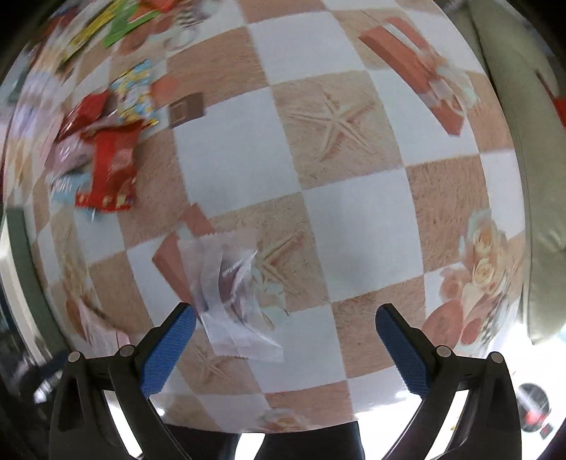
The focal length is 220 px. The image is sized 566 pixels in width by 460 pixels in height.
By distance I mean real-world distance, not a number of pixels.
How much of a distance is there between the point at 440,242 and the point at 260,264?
13.3 cm

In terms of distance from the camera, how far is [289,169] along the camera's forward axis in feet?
0.427

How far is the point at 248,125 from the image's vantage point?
0.125 metres

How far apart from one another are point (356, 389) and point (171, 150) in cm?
24.8

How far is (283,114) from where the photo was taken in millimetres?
122

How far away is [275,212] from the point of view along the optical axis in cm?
13.5

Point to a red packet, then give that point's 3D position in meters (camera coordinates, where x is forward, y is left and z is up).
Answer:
(109, 164), at (0.130, 0.142, 0.061)

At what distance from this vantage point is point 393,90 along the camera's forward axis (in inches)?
4.51

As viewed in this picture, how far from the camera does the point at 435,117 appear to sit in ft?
0.381

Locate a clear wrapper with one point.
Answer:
(233, 293)

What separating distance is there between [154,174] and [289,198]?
9.9 cm

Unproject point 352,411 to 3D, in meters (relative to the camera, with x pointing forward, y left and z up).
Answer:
(0.162, -0.073, -0.178)

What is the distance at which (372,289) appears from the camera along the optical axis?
0.459 ft

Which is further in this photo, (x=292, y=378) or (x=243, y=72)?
(x=292, y=378)

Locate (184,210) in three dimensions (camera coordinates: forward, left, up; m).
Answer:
(0.137, 0.066, 0.019)

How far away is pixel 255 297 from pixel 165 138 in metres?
0.130

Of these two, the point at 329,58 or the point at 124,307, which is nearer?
the point at 329,58

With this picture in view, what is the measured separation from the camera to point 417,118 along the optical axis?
0.386 ft
